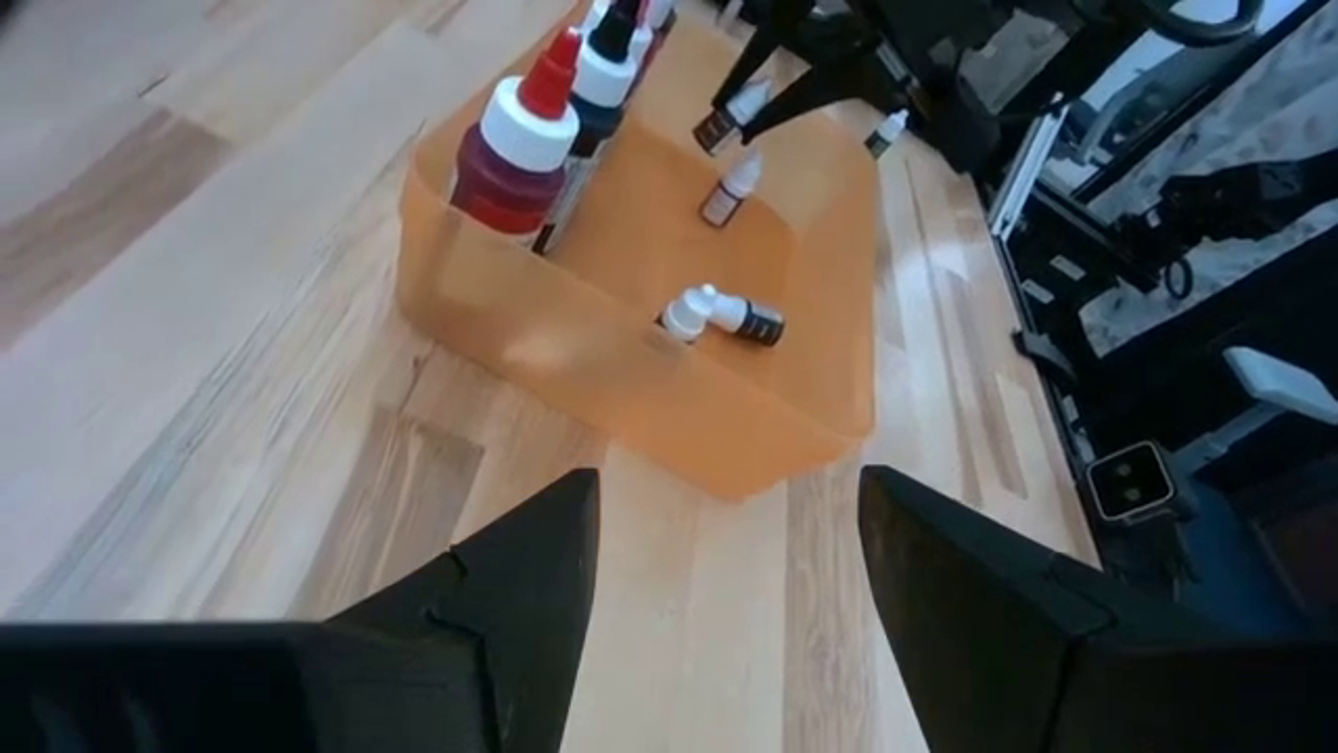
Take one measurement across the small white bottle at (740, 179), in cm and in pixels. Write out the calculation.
Real size ≈ 4.9 cm
Edge pixels: (707, 222), (760, 155)
Size in the image = √((760 - 707)² + (222 - 155)²) = 85 px
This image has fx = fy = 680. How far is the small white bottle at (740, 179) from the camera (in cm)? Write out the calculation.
Distance from the camera = focal length × real size / size in the image = 680 × 4.9 / 85 = 39.2 cm
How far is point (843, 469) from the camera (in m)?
0.34
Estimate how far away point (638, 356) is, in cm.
23.4
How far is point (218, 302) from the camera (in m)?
0.22
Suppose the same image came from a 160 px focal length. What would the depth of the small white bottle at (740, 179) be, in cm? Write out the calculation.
Distance from the camera = focal length × real size / size in the image = 160 × 4.9 / 85 = 9.2 cm
